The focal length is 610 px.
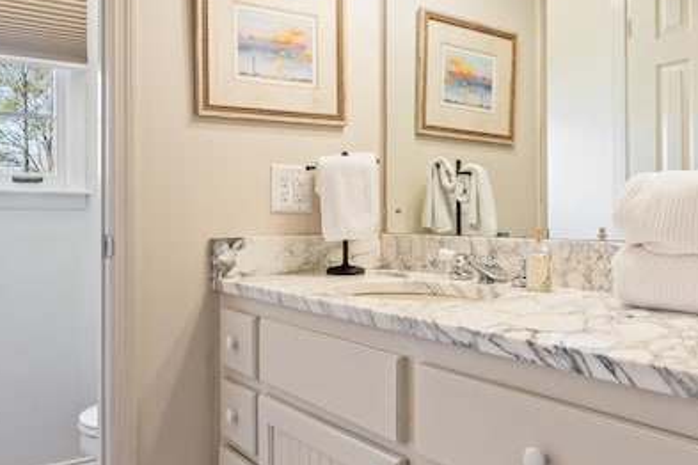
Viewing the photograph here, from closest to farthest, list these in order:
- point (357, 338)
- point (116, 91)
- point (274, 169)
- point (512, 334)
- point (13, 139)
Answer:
1. point (512, 334)
2. point (357, 338)
3. point (116, 91)
4. point (274, 169)
5. point (13, 139)

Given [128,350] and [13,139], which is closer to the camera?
[128,350]

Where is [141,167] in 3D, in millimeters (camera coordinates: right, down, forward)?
(-512, -160, 1498)

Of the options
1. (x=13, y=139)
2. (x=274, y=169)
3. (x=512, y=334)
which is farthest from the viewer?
(x=13, y=139)

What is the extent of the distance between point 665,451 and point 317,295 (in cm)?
70

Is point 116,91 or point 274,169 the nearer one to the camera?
point 116,91

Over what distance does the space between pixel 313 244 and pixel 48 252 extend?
1136 mm

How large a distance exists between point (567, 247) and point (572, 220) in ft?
0.21

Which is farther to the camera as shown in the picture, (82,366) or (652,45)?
(82,366)

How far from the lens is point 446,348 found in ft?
3.08

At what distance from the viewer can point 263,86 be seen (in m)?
1.67

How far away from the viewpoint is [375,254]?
1.87m

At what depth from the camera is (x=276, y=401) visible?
4.41 feet

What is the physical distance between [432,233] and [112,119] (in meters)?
0.91

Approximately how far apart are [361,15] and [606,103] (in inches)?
31.9

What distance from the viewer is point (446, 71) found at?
1752 millimetres

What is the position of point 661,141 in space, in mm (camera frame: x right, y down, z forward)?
(629, -185, 1239)

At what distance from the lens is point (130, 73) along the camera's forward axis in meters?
1.46

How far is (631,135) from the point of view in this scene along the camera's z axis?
129 centimetres

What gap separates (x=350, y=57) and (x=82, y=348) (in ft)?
4.94

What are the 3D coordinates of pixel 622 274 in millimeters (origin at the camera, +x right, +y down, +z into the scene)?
(467, 70, 1060)

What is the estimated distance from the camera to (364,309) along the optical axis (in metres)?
1.07

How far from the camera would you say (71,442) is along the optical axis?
2.32 meters
